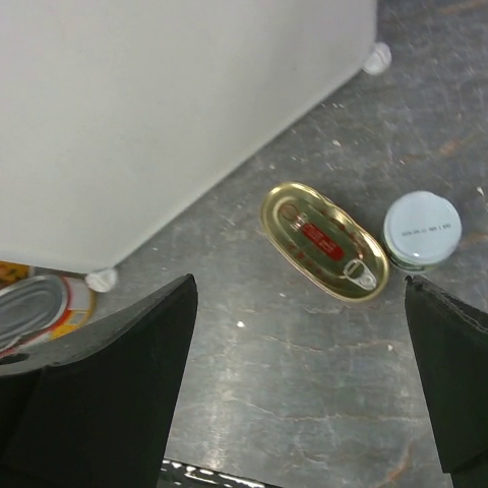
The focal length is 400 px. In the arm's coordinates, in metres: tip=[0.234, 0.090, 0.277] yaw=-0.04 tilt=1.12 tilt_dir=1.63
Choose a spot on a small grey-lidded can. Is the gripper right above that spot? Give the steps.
Small grey-lidded can: at (422, 226)
Going straight down, the gripper lands at: (349, 317)
Error right in the image ≈ 0.069 m
Error up in the image ≈ 0.075 m
Image right, in the arm's axes = (cos(yaw), sin(yaw)) = (cos(-0.04), sin(-0.04)) = (0.999, -0.040)
Image up, in the arm's axes = (-sin(yaw), cos(yaw)) = (0.040, 0.999)
Move = error right × image right + error up × image up = 0.069 × (0.999, -0.040) + 0.075 × (0.040, 0.999) = (0.072, 0.072) m
Target = tip + move = (0.234, 0.090) + (0.072, 0.072) = (0.306, 0.162) m
Distance to move = √(0.072² + 0.072²) = 0.102 m
Lined up (within 0.02 m)? 0.102 ≥ 0.02, so no
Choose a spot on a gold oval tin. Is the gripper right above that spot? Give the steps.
Gold oval tin: at (316, 236)
Going straight down, the gripper lands at: (349, 317)
Error right in the image ≈ -0.028 m
Error up in the image ≈ 0.078 m
Image right, in the arm's axes = (cos(yaw), sin(yaw)) = (cos(-0.04), sin(-0.04)) = (0.999, -0.040)
Image up, in the arm's axes = (-sin(yaw), cos(yaw)) = (0.040, 0.999)
Move = error right × image right + error up × image up = -0.028 × (0.999, -0.040) + 0.078 × (0.040, 0.999) = (-0.025, 0.079) m
Target = tip + move = (0.234, 0.090) + (-0.025, 0.079) = (0.209, 0.169) m
Distance to move = √((-0.025)² + 0.079²) = 0.083 m
Lined up (within 0.02 m)? 0.083 ≥ 0.02, so no
